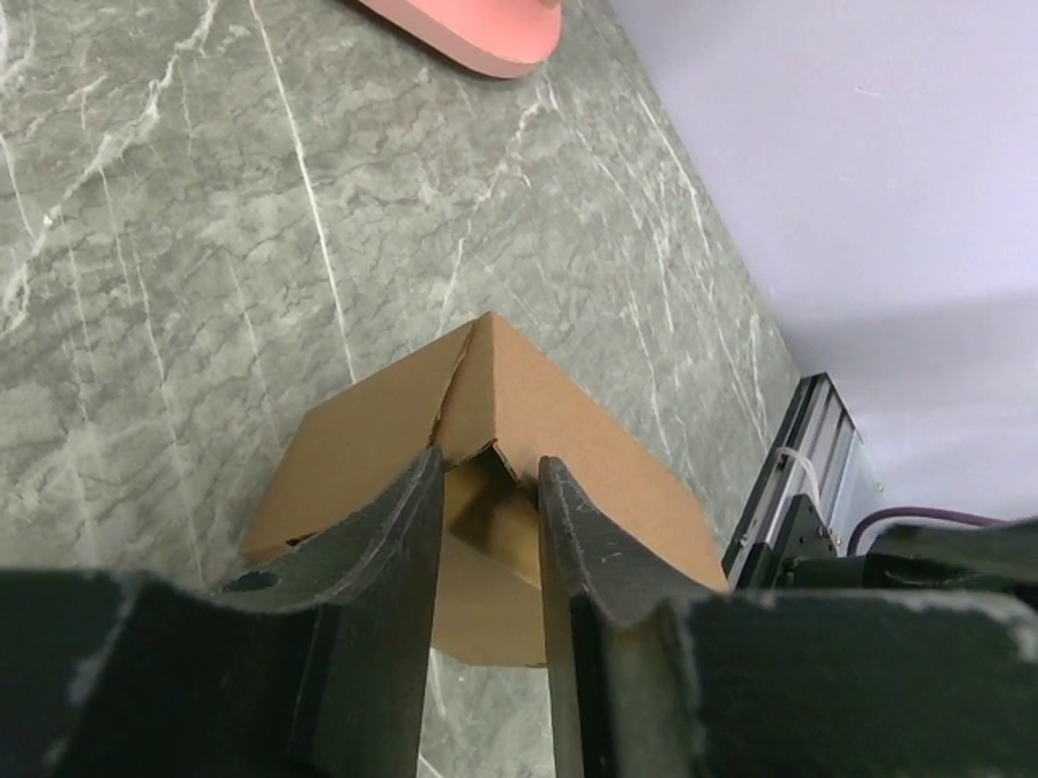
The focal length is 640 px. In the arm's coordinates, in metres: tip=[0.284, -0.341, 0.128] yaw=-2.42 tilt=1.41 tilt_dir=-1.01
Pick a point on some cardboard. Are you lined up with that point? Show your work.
Cardboard: pixel (480, 396)
Spot straight below the gripper: (491, 468)
Error right in the picture ≈ -0.003 m
Error up in the picture ≈ 0.019 m
Picture right, in the arm's axes = (cos(yaw), sin(yaw)) = (cos(-2.42), sin(-2.42)) = (-0.751, -0.661)
Picture up, in the arm's axes = (-sin(yaw), cos(yaw)) = (0.661, -0.751)
Move = error right * picture right + error up * picture up = -0.003 * (-0.751, -0.661) + 0.019 * (0.661, -0.751) = (0.015, -0.012) m
Target = tip + move = (0.284, -0.341) + (0.015, -0.012) = (0.299, -0.353) m
Length of the move = sqrt(0.015^2 + (-0.012)^2) = 0.019 m
Lined up (within 0.02 m)? 0.019 < 0.02, so yes
